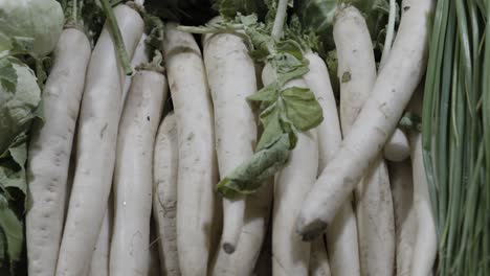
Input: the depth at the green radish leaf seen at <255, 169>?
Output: 105.9 centimetres
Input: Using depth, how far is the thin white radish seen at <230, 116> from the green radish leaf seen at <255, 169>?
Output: 10.1 centimetres
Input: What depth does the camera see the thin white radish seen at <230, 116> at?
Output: 113.8 centimetres
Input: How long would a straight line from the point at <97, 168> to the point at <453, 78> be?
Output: 39.8 centimetres
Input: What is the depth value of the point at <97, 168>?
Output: 113.1 centimetres
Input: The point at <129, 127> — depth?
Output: 119.8 centimetres
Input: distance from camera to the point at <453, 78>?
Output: 108.7 centimetres
